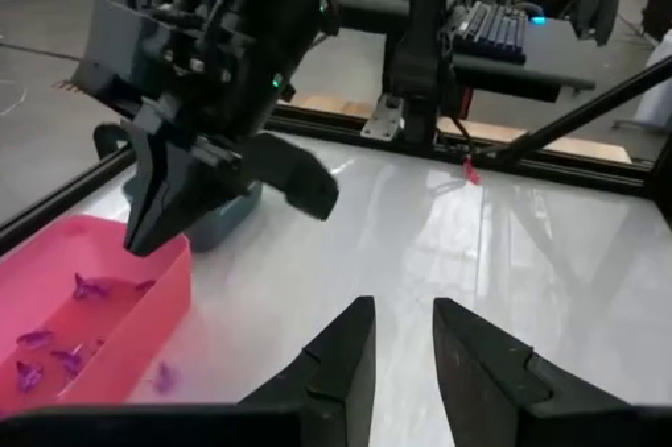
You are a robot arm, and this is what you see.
(1) How far forward until the jaws are level with the pink bin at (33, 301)? A rough figure will do.
Solution: Approx. 21 centimeters.
(2) How far across, left or right, is the pink bin from the jaws? A rough figure will do.
Solution: 29 centimeters left.
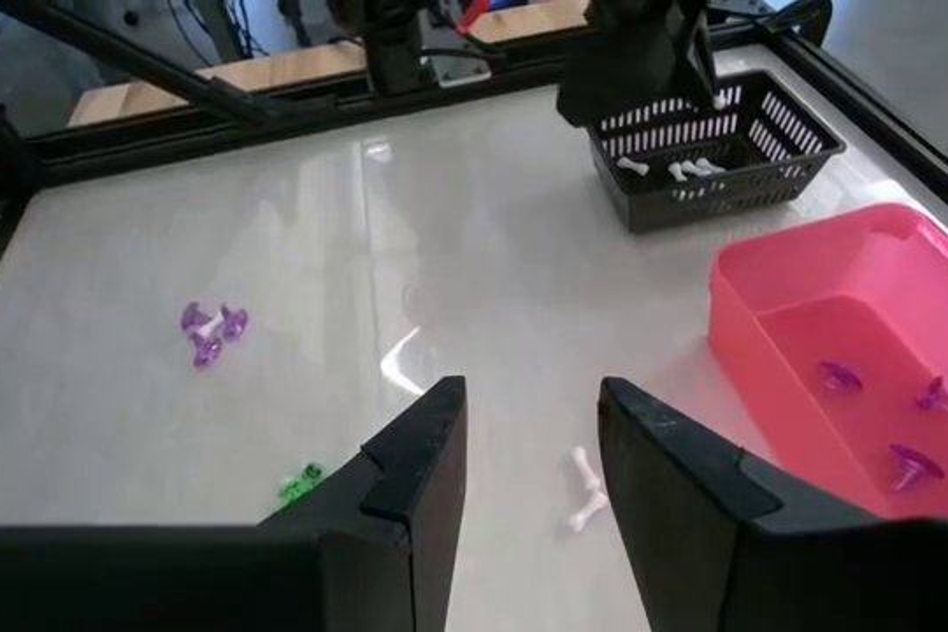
(3) How far forward until the jaws are level with the pink bin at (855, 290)? A rough figure will do.
Solution: Approx. 24 centimeters.
(4) How far across, left or right, is the pink bin from the jaws? A rough figure will do.
Solution: 22 centimeters right.
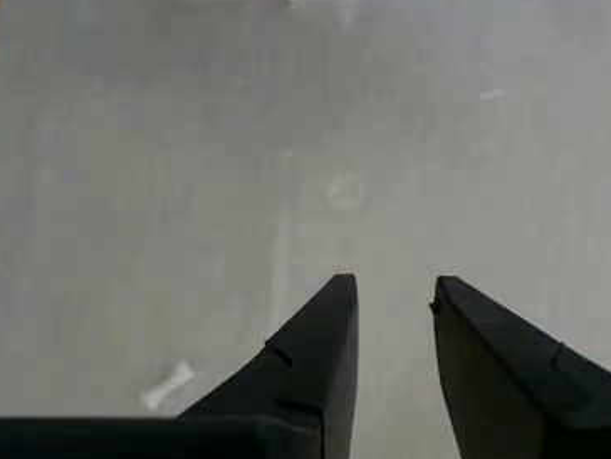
(5) How far forward until the jaws are level with the small white bone at (160, 392)? A rough figure will do.
Solution: Approx. 11 centimeters.
(6) How far across, left or right, is the small white bone at (160, 392) from the jaws? A rough figure will do.
Solution: 10 centimeters left.
